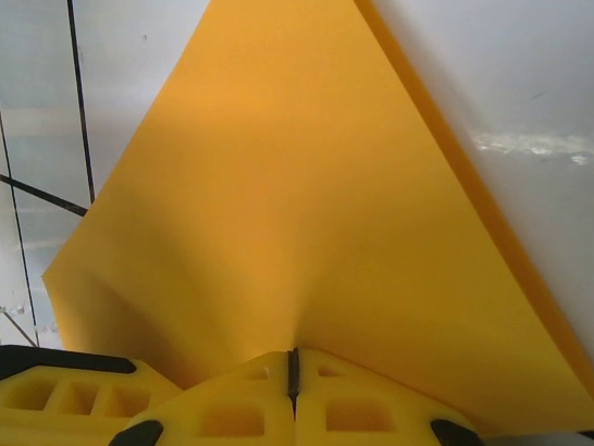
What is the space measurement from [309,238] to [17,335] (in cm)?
27.6

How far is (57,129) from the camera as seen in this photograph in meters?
0.16

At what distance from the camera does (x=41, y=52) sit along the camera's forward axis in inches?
6.21

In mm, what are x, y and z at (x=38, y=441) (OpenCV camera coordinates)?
(-58, 49, 94)

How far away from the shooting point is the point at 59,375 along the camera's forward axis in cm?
11.2

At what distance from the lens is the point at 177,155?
0.11 m

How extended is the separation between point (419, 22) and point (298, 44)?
2.2 centimetres

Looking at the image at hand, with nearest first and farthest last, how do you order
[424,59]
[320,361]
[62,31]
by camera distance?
[424,59] < [320,361] < [62,31]

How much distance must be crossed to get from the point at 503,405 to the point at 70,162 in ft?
0.52

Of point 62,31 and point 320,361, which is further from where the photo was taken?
point 62,31

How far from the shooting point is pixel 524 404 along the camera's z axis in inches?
2.45

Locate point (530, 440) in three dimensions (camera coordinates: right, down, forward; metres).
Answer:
(0.035, 0.032, 0.065)

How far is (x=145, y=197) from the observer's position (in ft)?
0.40

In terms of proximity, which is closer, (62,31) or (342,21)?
(342,21)

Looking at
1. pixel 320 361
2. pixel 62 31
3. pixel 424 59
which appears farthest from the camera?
pixel 62 31

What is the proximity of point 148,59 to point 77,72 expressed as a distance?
4.6 centimetres

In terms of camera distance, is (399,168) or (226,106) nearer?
(399,168)

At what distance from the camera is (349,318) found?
81 millimetres

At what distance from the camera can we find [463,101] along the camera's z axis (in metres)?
0.06

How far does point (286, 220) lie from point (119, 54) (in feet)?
0.25

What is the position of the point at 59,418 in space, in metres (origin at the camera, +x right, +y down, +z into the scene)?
(-0.057, 0.047, 0.101)

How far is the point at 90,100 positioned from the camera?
13.8 cm
